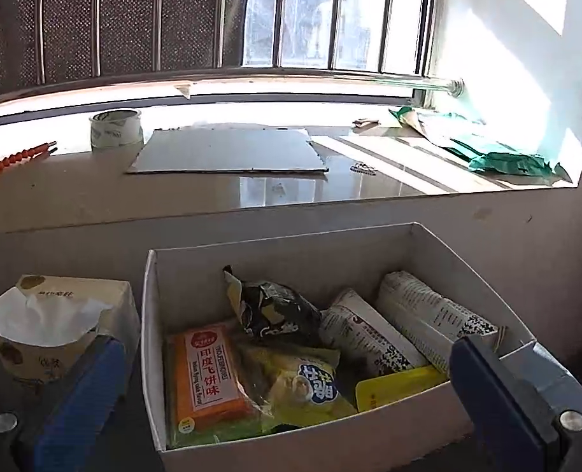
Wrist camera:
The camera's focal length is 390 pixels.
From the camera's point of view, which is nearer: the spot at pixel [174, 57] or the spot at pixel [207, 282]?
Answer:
The spot at pixel [207, 282].
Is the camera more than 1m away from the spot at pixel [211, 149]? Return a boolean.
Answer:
False
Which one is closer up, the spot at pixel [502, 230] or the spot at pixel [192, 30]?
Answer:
The spot at pixel [502, 230].
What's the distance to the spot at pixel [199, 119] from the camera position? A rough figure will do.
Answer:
0.75m.
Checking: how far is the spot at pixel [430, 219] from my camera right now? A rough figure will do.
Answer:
0.52m.
